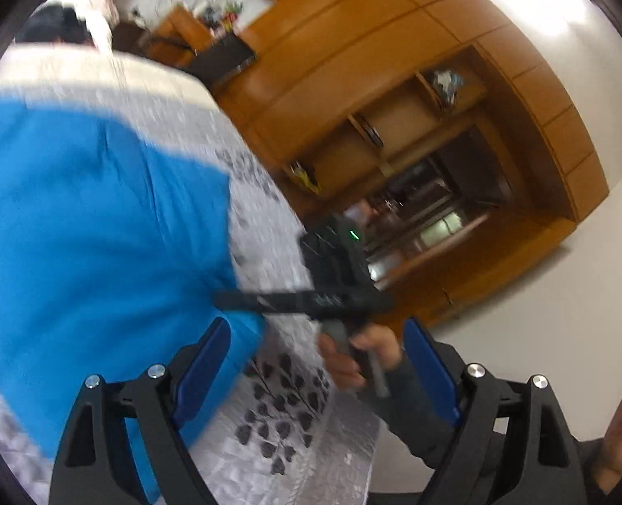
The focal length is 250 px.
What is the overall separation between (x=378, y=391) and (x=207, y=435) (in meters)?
0.192

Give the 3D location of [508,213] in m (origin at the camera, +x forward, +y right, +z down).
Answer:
(1.681, 1.716, -0.345)

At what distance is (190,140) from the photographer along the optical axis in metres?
0.404

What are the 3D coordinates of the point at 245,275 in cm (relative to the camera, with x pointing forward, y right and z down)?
(36.0, -9.5, 3.4)

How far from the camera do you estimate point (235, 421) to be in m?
0.212

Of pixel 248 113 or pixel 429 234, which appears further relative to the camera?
pixel 429 234

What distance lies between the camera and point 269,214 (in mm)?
519

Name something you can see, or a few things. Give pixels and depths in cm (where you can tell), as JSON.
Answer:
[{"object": "garment", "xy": [103, 240]}, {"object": "dark sleeve", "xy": [422, 420], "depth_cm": 25.7}, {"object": "bedspread", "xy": [299, 428], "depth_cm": 27.2}]

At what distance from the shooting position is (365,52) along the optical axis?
1090 mm

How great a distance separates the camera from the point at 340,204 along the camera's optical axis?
1923 mm

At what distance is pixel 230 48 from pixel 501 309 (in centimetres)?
235.1

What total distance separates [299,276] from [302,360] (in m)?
0.175

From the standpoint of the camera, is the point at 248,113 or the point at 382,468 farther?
the point at 248,113

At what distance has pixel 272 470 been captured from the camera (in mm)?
199

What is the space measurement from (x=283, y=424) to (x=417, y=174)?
4.122 metres

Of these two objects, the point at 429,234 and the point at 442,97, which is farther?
the point at 429,234

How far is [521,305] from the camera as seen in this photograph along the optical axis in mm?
979

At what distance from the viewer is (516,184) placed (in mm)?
1550
